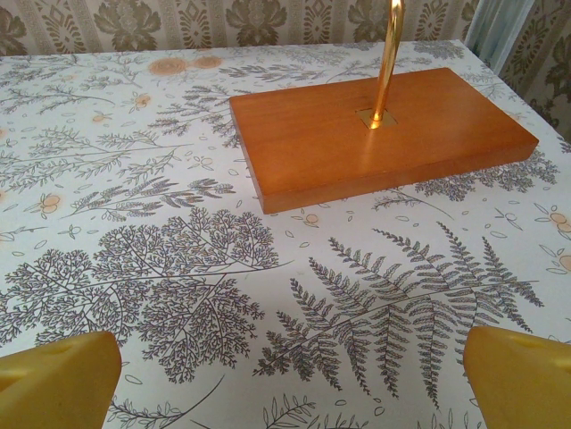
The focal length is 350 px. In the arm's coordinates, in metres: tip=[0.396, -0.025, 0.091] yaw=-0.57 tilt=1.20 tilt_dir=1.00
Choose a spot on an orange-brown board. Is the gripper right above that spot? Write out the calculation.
Orange-brown board: at (312, 152)
Spot straight below the gripper: (290, 421)
Error right in the picture ≈ 0.018 m
Error up in the picture ≈ 0.161 m
Picture right, in the arm's axes = (cos(yaw), sin(yaw)) = (cos(-0.57), sin(-0.57)) = (0.842, -0.540)
Picture up, in the arm's axes = (-sin(yaw), cos(yaw)) = (0.540, 0.842)
Move = error right × picture right + error up × picture up = 0.018 × (0.842, -0.540) + 0.161 × (0.540, 0.842) = (0.102, 0.126) m
New position = tip + move = (0.396, -0.025) + (0.102, 0.126) = (0.498, 0.101) m
Distance to move = √(0.102² + 0.126²) = 0.162 m
Lined up (within 0.02 m)? 0.162 ≥ 0.02, so no
